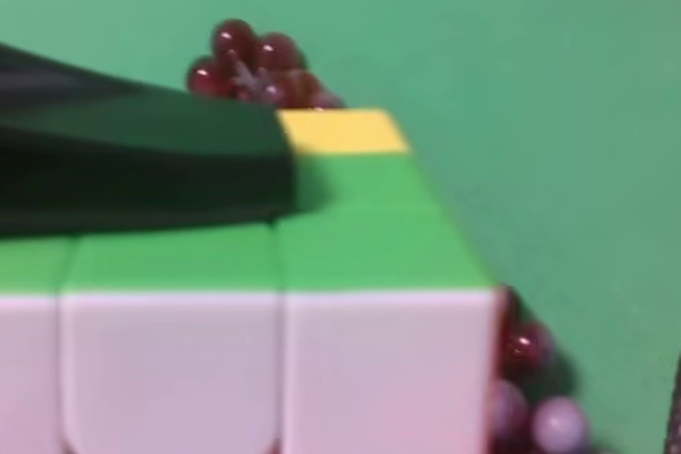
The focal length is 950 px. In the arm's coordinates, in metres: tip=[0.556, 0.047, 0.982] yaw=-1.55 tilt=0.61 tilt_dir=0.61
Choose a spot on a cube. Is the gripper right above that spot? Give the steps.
Cube: pixel (172, 391)
Spot straight below the gripper: (292, 410)
Offset right in the image ≈ 0.002 m
Offset up in the image ≈ 0.007 m
Image right, in the arm's axes = (cos(yaw), sin(yaw)) = (cos(-1.55), sin(-1.55)) = (0.021, -1.000)
Image up, in the arm's axes = (-sin(yaw), cos(yaw)) = (1.000, 0.021)
Move = offset right × image right + offset up × image up = 0.002 × (0.021, -1.000) + 0.007 × (1.000, 0.021) = (0.007, -0.002) m
New position = tip + move = (0.556, 0.047) + (0.007, -0.002) = (0.563, 0.045) m
Length of the move = √(0.007² + (-0.002)²) = 0.007 m
Lined up (within 0.02 m)? 0.007 < 0.02, so yes
